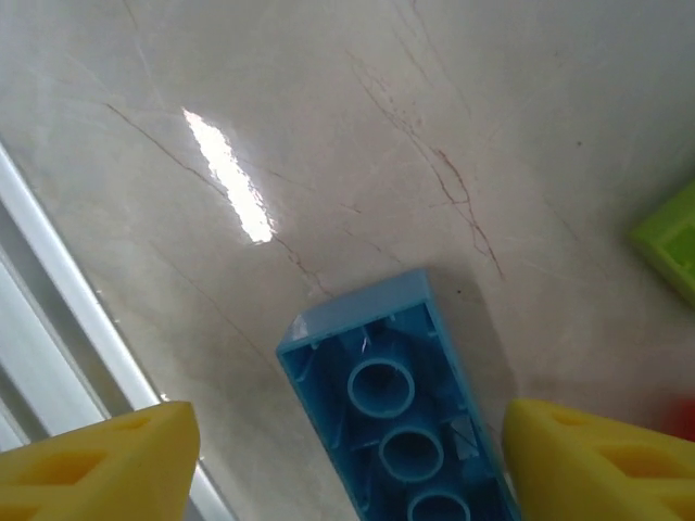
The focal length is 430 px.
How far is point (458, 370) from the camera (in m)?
0.08
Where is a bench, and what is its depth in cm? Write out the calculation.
Pixel: (326, 130)
Opposite edges: (77, 260), (640, 260)
Span in the image = 640 − 77 = 563 px
Real span ≈ 13.4 cm
Depth = focal length × real span / span in the image = 430 × 13.4 / 563 = 10.2 cm
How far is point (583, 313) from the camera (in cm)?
9.7
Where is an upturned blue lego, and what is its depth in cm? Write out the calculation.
Pixel: (382, 393)
Opposite edges: (325, 449), (469, 392)
Span in the image = √((469 − 325)² + (449 − 392)²) = 155 px
Real span ≈ 3.1 cm
Depth = focal length × real span / span in the image = 430 × 3.1 / 155 = 8.6 cm
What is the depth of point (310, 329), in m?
0.09
